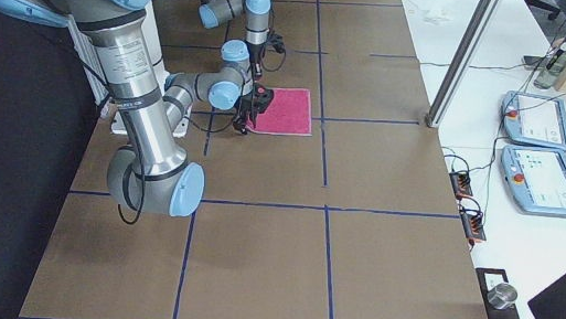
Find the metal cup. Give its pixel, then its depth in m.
(503, 295), 1.094 m
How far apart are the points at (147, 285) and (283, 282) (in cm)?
36.4
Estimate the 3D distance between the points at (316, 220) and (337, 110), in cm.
49.9
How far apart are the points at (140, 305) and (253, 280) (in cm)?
30.1
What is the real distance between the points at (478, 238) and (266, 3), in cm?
98.9
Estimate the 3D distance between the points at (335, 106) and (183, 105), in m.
0.647
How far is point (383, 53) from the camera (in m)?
1.702
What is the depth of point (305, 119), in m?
1.458
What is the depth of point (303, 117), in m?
1.464
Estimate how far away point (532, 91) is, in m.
1.716
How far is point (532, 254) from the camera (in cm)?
126.5
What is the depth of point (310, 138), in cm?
140.9
